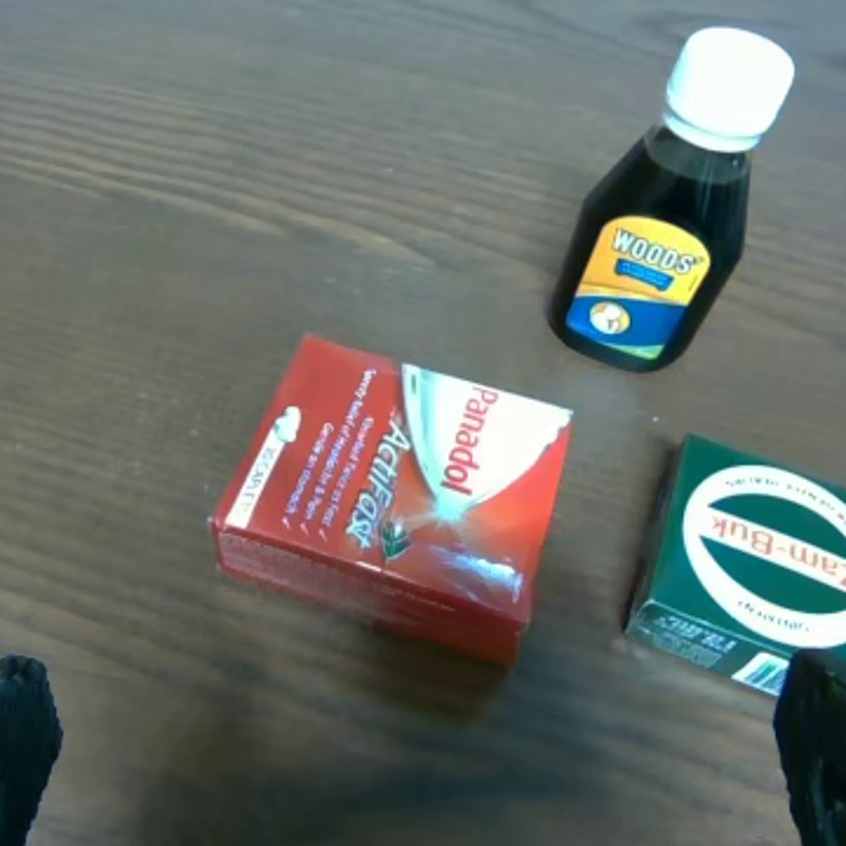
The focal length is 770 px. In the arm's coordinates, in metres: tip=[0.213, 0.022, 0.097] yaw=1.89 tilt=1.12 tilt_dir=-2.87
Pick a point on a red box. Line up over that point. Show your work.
Red box: at (384, 508)
Where the gripper would land: (343, 844)
Offset right in the picture ~ 0.005 m
Offset up in the picture ~ 0.075 m
Picture right, in the arm's axes = (cos(yaw), sin(yaw)) = (cos(1.89), sin(1.89)) = (-0.314, 0.949)
Picture up, in the arm's axes = (-sin(yaw), cos(yaw)) = (-0.949, -0.314)
Move = offset right * picture right + offset up * picture up = 0.005 * (-0.314, 0.949) + 0.075 * (-0.949, -0.314) = (-0.073, -0.019) m
Goal = tip + move = (0.213, 0.022) + (-0.073, -0.019) = (0.140, 0.003) m
Length of the move = sqrt((-0.073)**2 + (-0.019)**2) = 0.075 m
Lined up before moving (within 0.02 m)? 0.075 >= 0.02, so no
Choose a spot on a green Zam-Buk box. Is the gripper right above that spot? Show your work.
Green Zam-Buk box: at (771, 541)
Where the gripper would land: (343, 844)
Offset right in the picture ~ 0.115 m
Offset up in the picture ~ 0.075 m
Picture right, in the arm's axes = (cos(yaw), sin(yaw)) = (cos(1.89), sin(1.89)) = (-0.314, 0.949)
Picture up, in the arm's axes = (-sin(yaw), cos(yaw)) = (-0.949, -0.314)
Move = offset right * picture right + offset up * picture up = 0.115 * (-0.314, 0.949) + 0.075 * (-0.949, -0.314) = (-0.107, 0.086) m
Goal = tip + move = (0.213, 0.022) + (-0.107, 0.086) = (0.106, 0.108) m
Length of the move = sqrt((-0.107)**2 + 0.086**2) = 0.137 m
Lined up (within 0.02 m)? 0.137 >= 0.02, so no
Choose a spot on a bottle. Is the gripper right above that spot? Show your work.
Bottle: at (656, 245)
Where the gripper would land: (343, 844)
Offset right in the picture ~ 0.086 m
Offset up in the picture ~ 0.159 m
Picture right, in the arm's axes = (cos(yaw), sin(yaw)) = (cos(1.89), sin(1.89)) = (-0.314, 0.949)
Picture up, in the arm's axes = (-sin(yaw), cos(yaw)) = (-0.949, -0.314)
Move = offset right * picture right + offset up * picture up = 0.086 * (-0.314, 0.949) + 0.159 * (-0.949, -0.314) = (-0.178, 0.032) m
Goal = tip + move = (0.213, 0.022) + (-0.178, 0.032) = (0.035, 0.054) m
Length of the move = sqrt((-0.178)**2 + 0.032**2) = 0.181 m
Lined up (within 0.02 m)? 0.181 >= 0.02, so no
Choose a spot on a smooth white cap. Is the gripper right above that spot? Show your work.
Smooth white cap: at (734, 69)
Where the gripper would land: (343, 844)
Offset right in the picture ~ 0.089 m
Offset up in the picture ~ 0.168 m
Picture right, in the arm's axes = (cos(yaw), sin(yaw)) = (cos(1.89), sin(1.89)) = (-0.314, 0.949)
Picture up, in the arm's axes = (-sin(yaw), cos(yaw)) = (-0.949, -0.314)
Move = offset right * picture right + offset up * picture up = 0.089 * (-0.314, 0.949) + 0.168 * (-0.949, -0.314) = (-0.187, 0.032) m
Goal = tip + move = (0.213, 0.022) + (-0.187, 0.032) = (0.026, 0.054) m
Length of the move = sqrt((-0.187)**2 + 0.032**2) = 0.190 m
Lined up (within 0.02 m)? 0.190 >= 0.02, so no
